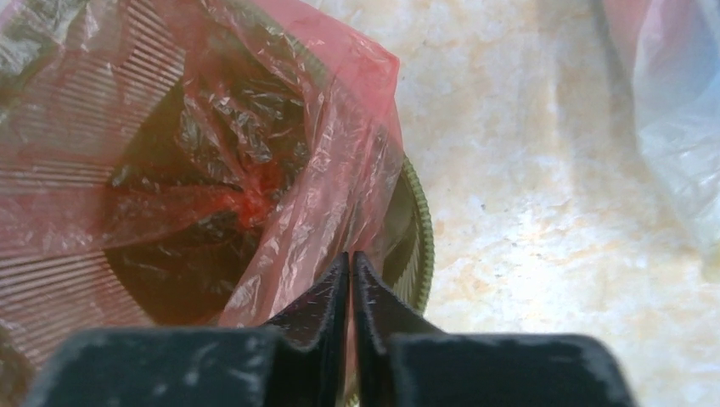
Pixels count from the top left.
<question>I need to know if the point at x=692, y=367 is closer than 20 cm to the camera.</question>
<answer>No.</answer>
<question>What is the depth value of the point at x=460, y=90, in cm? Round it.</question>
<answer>43</answer>
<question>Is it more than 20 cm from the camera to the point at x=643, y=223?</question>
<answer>Yes.</answer>
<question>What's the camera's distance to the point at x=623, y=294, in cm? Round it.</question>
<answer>41</answer>
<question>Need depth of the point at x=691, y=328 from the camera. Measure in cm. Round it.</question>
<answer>40</answer>
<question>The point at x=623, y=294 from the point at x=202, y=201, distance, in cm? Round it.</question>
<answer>46</answer>
